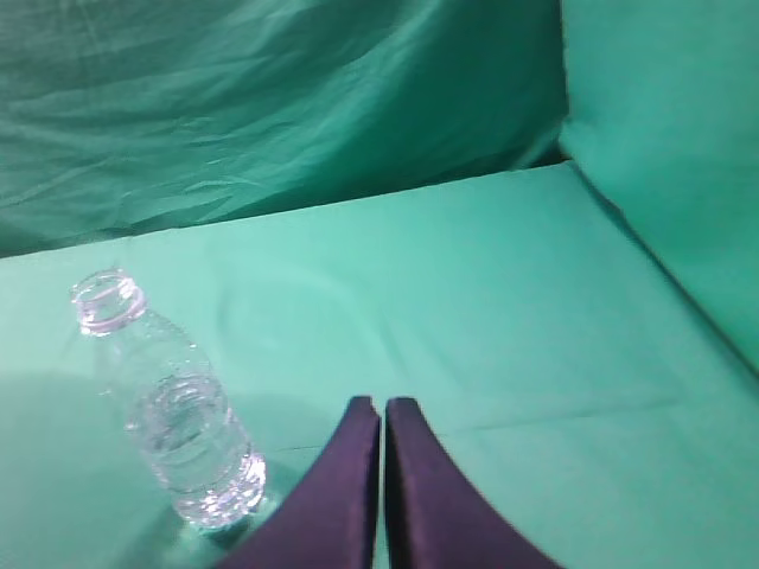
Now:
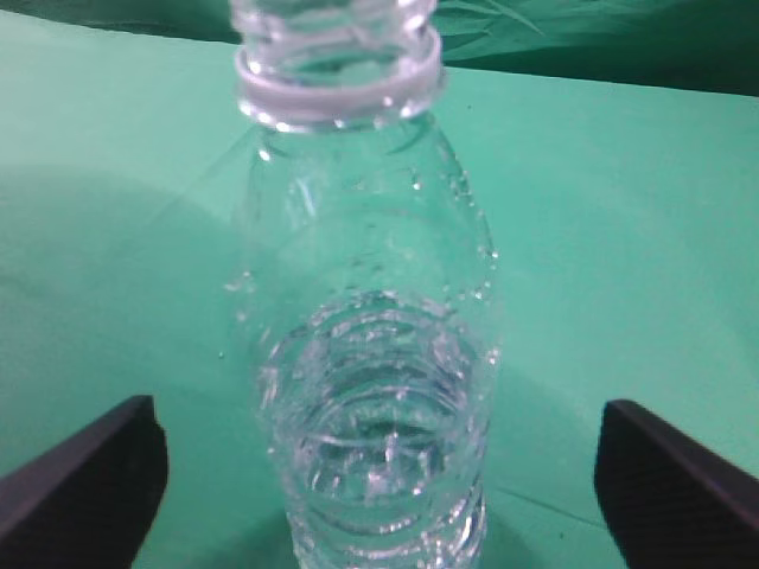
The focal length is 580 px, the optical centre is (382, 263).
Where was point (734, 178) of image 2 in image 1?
[380, 248]
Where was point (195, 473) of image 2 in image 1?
[114, 511]
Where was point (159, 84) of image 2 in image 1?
[3, 301]
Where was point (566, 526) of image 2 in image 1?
[305, 450]
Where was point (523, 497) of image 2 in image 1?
[285, 447]
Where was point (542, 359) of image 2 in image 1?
[289, 381]
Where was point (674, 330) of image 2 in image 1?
[351, 341]
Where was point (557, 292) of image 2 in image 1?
[294, 344]
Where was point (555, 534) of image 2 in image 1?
[300, 455]
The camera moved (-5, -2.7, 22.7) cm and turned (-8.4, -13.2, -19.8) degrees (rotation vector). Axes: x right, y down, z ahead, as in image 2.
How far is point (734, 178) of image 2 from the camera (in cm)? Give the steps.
Same point in image 1: (380, 248)
Lens distortion: small
Without the rotation = (380, 248) rotated by (8.4, 13.2, 19.8) degrees = (535, 186)
Parallax in x = 535 - 734 = -199 px
Pixels from centre = 535 - 382 = 153 px
Depth = (focal length × move right - pixels from centre × move ahead) / parallax = (580 × (-5) - 153 × 22.7) / (-199) = (-2900 - 3473.1) / (-199) = -6373.1 / (-199) = 32.0 cm
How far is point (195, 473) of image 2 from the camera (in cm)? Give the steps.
Same point in image 1: (114, 511)
Lens distortion: small
Without the rotation = (114, 511) rotated by (8.4, 13.2, 19.8) degrees = (223, 331)
Parallax in y = 331 - 473 = -142 px
Pixels from centre = 331 - 263 = 68 px
Depth = (focal length × move down - pixels from centre × move ahead) / parallax = (580 × (-2.7) - 68 × 22.7) / (-142) = (-1566 - 1543.6) / (-142) = -3109.6 / (-142) = 21.9 cm
